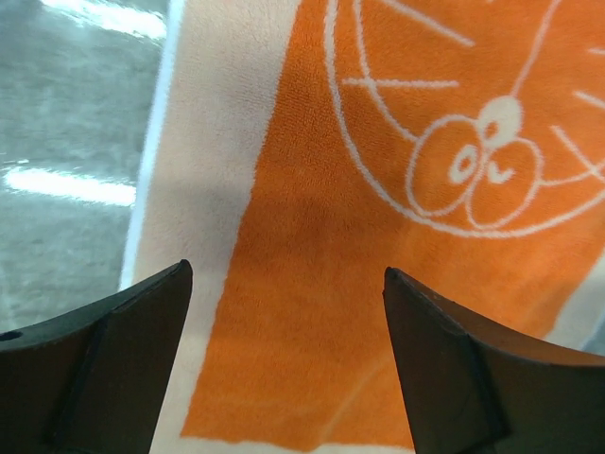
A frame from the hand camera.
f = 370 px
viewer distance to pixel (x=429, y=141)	7.8in
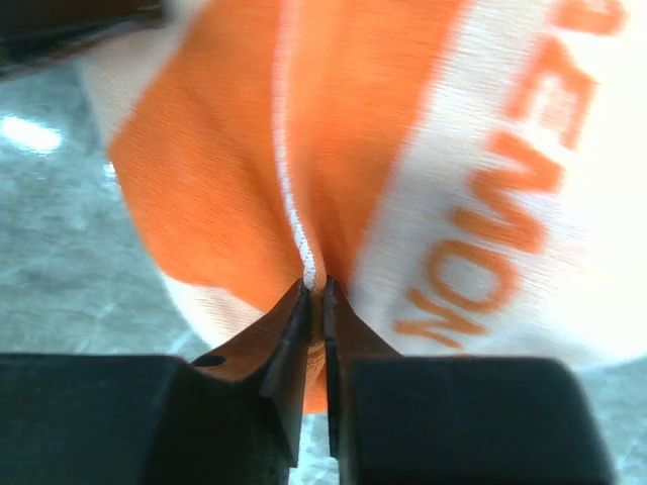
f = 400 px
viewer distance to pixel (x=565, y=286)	6.7in
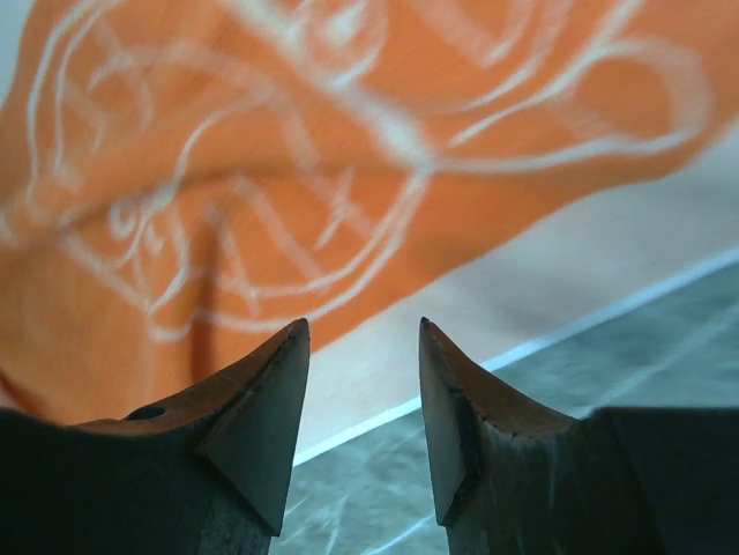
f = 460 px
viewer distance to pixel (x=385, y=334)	8.6in
